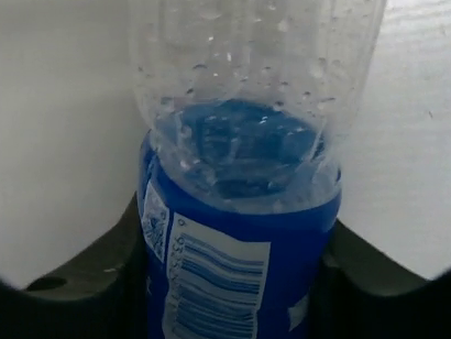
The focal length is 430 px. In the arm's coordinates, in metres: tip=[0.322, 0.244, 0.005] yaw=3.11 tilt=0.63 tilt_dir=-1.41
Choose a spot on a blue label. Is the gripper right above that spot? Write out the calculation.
Blue label: at (229, 280)
Spot straight below the gripper: (230, 199)
Error right in the picture ~ 0.010 m
Error up in the picture ~ 0.009 m (as if seen from straight overhead; perspective puts the point's pixel below the landing spot)
Picture right, in the arm's axes = (cos(yaw), sin(yaw)) = (cos(3.11), sin(3.11)) = (-1.000, 0.032)
Picture up, in the arm's axes = (-sin(yaw), cos(yaw)) = (-0.032, -1.000)
Move = error right * picture right + error up * picture up = 0.010 * (-1.000, 0.032) + 0.009 * (-0.032, -1.000) = (-0.010, -0.009) m
Goal = tip + move = (0.322, 0.244) + (-0.010, -0.009) = (0.312, 0.235) m
Distance to move = sqrt((-0.010)**2 + (-0.009)**2) = 0.013 m
Lined up (within 0.02 m)? 0.013 < 0.02, so yes
